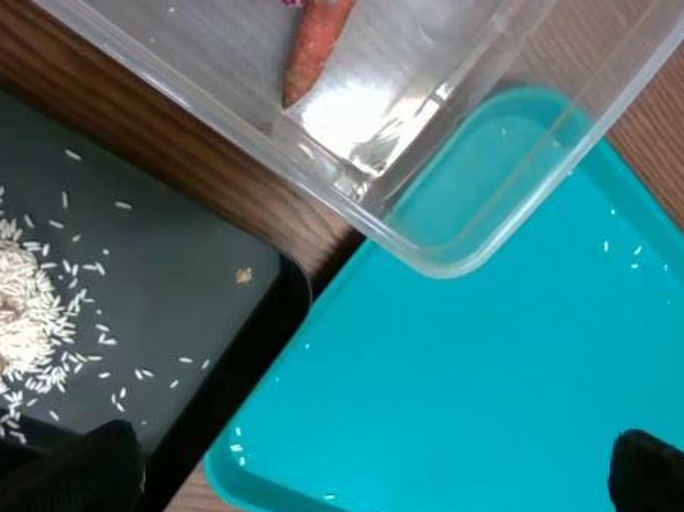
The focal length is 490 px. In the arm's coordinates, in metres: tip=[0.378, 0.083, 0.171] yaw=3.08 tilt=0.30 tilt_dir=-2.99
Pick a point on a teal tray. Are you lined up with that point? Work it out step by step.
Teal tray: pixel (452, 393)
Going straight down, the gripper lands at: (276, 212)
Gap right in the picture ≈ 0.106 m
Gap up in the picture ≈ -0.132 m
Picture right, in the arm's axes = (cos(yaw), sin(yaw)) = (cos(3.08), sin(3.08)) = (-0.998, 0.062)
Picture up, in the arm's axes = (-sin(yaw), cos(yaw)) = (-0.062, -0.998)
Move = gap right · picture right + gap up · picture up = 0.106 · (-0.998, 0.062) + (-0.132) · (-0.062, -0.998) = (-0.098, 0.138) m
New position = tip + move = (0.378, 0.083) + (-0.098, 0.138) = (0.280, 0.221) m
Length of the move = √((-0.098)² + 0.138²) = 0.169 m
Lined up (within 0.02 m)? 0.169 ≥ 0.02, so no
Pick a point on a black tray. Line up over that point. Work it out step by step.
Black tray: pixel (182, 311)
Going straight down, the gripper lands at: (276, 212)
Gap right in the picture ≈ -0.052 m
Gap up in the picture ≈ -0.047 m
Picture right, in the arm's axes = (cos(yaw), sin(yaw)) = (cos(3.08), sin(3.08)) = (-0.998, 0.062)
Picture up, in the arm's axes = (-sin(yaw), cos(yaw)) = (-0.062, -0.998)
Move = gap right · picture right + gap up · picture up = -0.052 · (-0.998, 0.062) + (-0.047) · (-0.062, -0.998) = (0.055, 0.044) m
New position = tip + move = (0.378, 0.083) + (0.055, 0.044) = (0.433, 0.127) m
Length of the move = √(0.055² + 0.044²) = 0.070 m
Lined up to begin with (within 0.02 m)? 0.070 ≥ 0.02, so no
